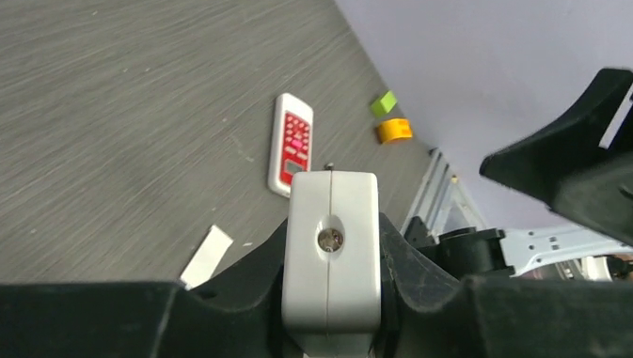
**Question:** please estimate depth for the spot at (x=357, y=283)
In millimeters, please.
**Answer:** 80 millimeters.

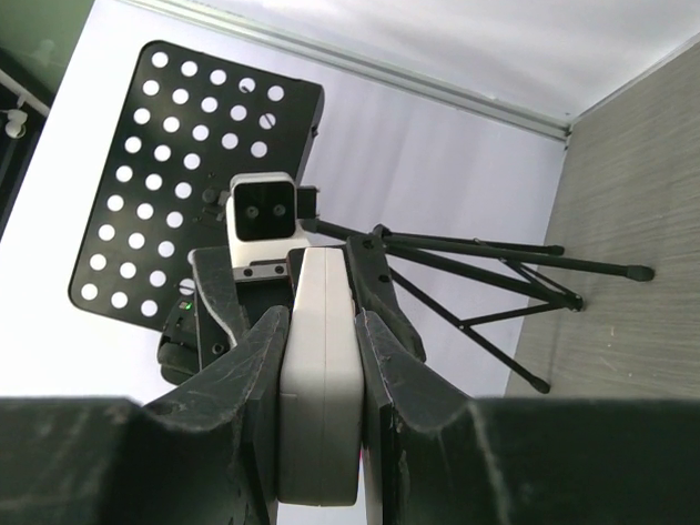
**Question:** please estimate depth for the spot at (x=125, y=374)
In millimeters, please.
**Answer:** 833 millimeters.

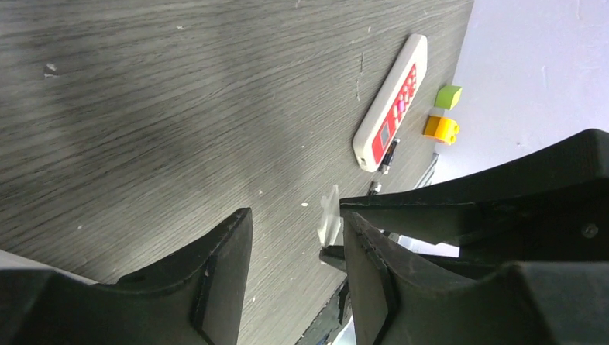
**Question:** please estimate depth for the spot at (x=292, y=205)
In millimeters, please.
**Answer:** 236 millimeters.

